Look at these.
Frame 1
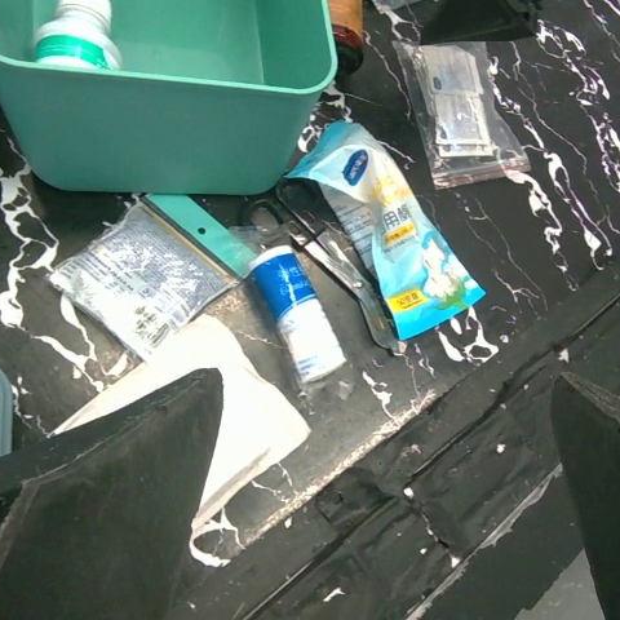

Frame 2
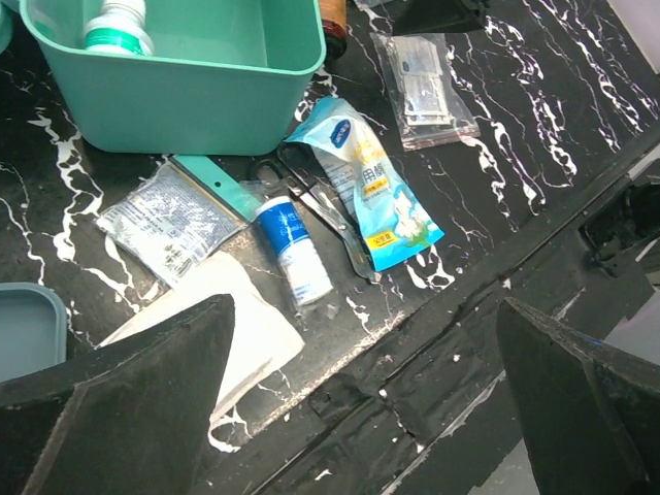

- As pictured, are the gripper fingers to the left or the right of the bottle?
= right
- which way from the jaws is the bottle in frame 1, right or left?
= left
